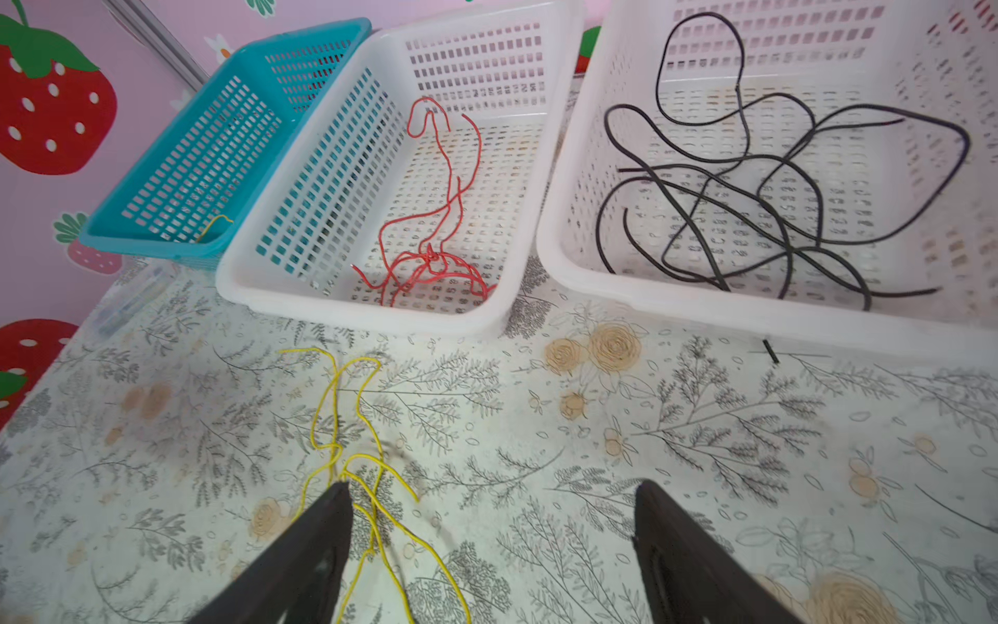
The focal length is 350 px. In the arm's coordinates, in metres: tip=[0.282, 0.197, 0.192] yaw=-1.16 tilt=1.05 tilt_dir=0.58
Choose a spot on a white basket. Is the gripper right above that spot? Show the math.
White basket: at (490, 59)
Going straight down, the gripper lands at: (560, 521)
Error right in the image ≈ -0.023 m
Error up in the image ≈ 0.420 m
Image right, in the arm's axes = (cos(yaw), sin(yaw)) = (cos(-1.16), sin(-1.16)) = (0.399, -0.917)
Image up, in the arm's axes = (-sin(yaw), cos(yaw)) = (0.917, 0.399)
Move = error right · image right + error up · image up = -0.023 · (0.399, -0.917) + 0.420 · (0.917, 0.399) = (0.376, 0.189) m
Goal = tip + move = (0.282, 0.197) + (0.376, 0.189) = (0.658, 0.386) m
Distance to move = √(0.376² + 0.189²) = 0.421 m
Lined up (within 0.02 m)? 0.421 ≥ 0.02, so no
